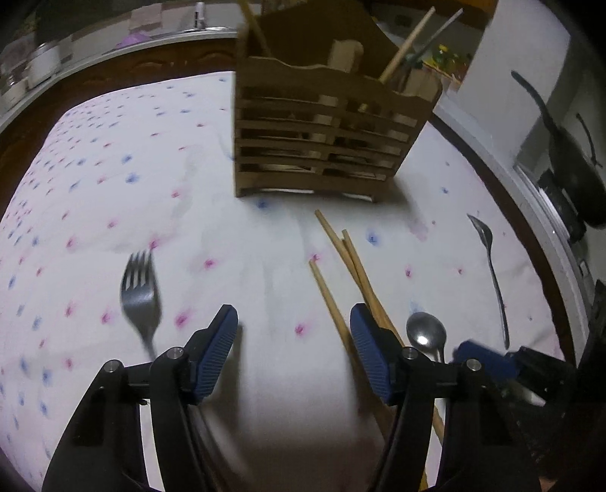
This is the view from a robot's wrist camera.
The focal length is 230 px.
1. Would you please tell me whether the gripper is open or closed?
The gripper is open.
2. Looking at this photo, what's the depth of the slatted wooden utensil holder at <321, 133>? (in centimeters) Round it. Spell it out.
Fifteen centimetres
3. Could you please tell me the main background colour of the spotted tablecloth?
The tablecloth's main background colour is white.
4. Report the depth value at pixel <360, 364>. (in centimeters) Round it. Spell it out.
Thirteen centimetres
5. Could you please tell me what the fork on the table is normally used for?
A fork is normally used for picking up and eating food.
